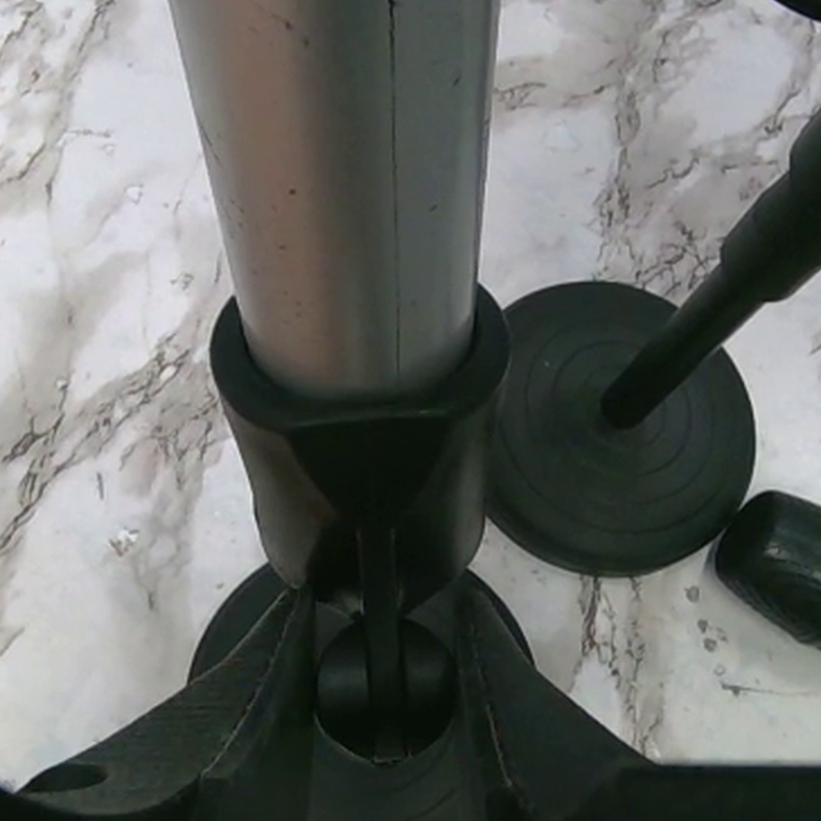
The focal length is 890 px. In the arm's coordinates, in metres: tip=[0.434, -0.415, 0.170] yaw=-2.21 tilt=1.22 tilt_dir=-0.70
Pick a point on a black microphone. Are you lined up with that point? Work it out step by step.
Black microphone: pixel (817, 574)
Going straight down, the gripper lands at: (387, 612)
Gap right in the picture: about 0.152 m
Gap up in the picture: about 0.041 m
Picture right, in the arm's axes = (cos(yaw), sin(yaw)) = (cos(-2.21), sin(-2.21)) = (-0.597, -0.803)
Picture up, in the arm's axes = (-sin(yaw), cos(yaw)) = (0.803, -0.597)
Move = gap right * picture right + gap up * picture up = 0.152 * (-0.597, -0.803) + 0.041 * (0.803, -0.597) = (-0.058, -0.147) m
New position = tip + move = (0.434, -0.415) + (-0.058, -0.147) = (0.376, -0.562) m
Distance to move = sqrt((-0.058)^2 + (-0.147)^2) = 0.158 m
Lined up (within 0.02 m)? 0.158 >= 0.02, so no
